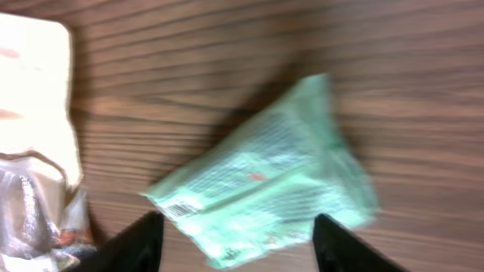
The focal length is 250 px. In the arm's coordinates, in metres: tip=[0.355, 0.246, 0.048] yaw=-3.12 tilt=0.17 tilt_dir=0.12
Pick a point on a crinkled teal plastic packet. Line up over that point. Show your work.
Crinkled teal plastic packet: at (281, 174)
Going straight down, the gripper lands at: (250, 178)
Error right in the picture ~ 0.015 m
Error up in the picture ~ 0.005 m
Picture right, in the arm's axes = (cos(yaw), sin(yaw)) = (cos(-3.12), sin(-3.12)) = (-1.000, -0.022)
Picture up, in the arm's axes = (-sin(yaw), cos(yaw)) = (0.022, -1.000)
Move = error right * picture right + error up * picture up = 0.015 * (-1.000, -0.022) + 0.005 * (0.022, -1.000) = (-0.015, -0.005) m
New position = tip + move = (0.355, 0.246) + (-0.015, -0.005) = (0.340, 0.241) m
Length of the move = sqrt((-0.015)**2 + (-0.005)**2) = 0.016 m
Lined up before moving (within 0.02 m)? 0.016 < 0.02, so yes
